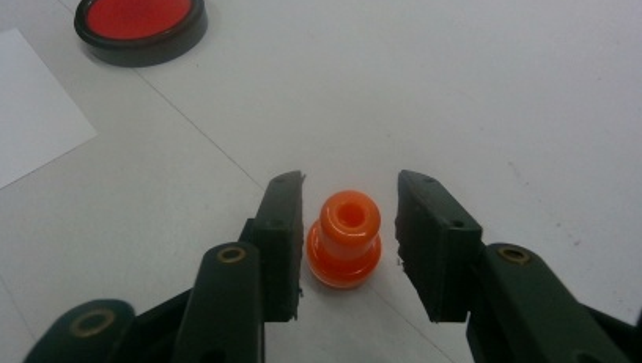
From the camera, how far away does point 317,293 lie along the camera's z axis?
0.125 m

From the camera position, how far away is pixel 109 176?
14.8 cm

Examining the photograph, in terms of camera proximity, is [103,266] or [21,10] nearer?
[103,266]

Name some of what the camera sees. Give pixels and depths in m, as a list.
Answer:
- glossy orange peg (345, 242): 0.099 m
- disc (140, 22): 0.183 m
- plain white sheet (24, 110): 0.166 m

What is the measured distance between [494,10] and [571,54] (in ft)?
0.174

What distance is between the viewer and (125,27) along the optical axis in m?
0.180

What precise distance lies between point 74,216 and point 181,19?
114 mm

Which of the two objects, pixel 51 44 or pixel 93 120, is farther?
pixel 51 44

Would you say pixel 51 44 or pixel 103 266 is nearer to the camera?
pixel 103 266

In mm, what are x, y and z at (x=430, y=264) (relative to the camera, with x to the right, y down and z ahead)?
(24, 19, 76)

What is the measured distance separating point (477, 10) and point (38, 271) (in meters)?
0.264

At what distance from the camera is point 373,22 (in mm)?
206

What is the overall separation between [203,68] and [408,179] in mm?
139

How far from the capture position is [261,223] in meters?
0.074

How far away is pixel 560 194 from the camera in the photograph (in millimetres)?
148

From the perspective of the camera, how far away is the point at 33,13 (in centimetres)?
20.5

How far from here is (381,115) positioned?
0.169 meters

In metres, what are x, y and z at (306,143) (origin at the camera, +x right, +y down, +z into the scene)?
(-0.007, -0.018, 0.159)
